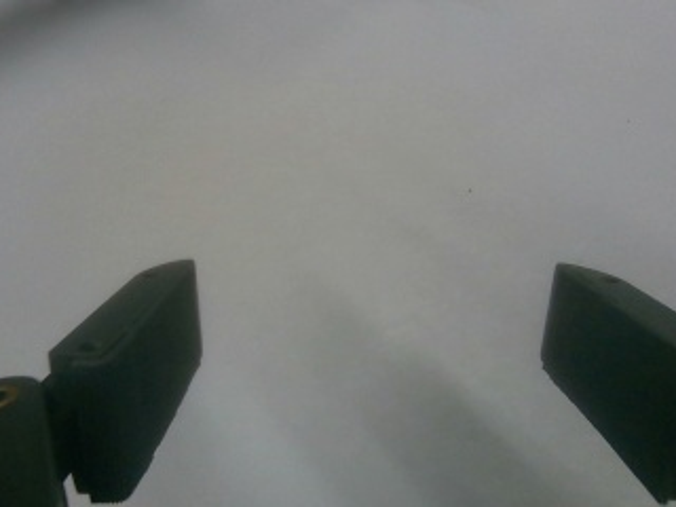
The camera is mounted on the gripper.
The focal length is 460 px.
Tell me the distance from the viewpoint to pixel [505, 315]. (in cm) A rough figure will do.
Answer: Looks like 15 cm.
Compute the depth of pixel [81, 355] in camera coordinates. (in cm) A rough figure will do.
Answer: Estimated at 6 cm.
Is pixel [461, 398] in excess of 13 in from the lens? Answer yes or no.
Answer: no
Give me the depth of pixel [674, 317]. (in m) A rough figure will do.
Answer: Its depth is about 0.08 m.
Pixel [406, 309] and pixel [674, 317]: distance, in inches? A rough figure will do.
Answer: Around 3 in, point to point.
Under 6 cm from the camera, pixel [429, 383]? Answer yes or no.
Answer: no
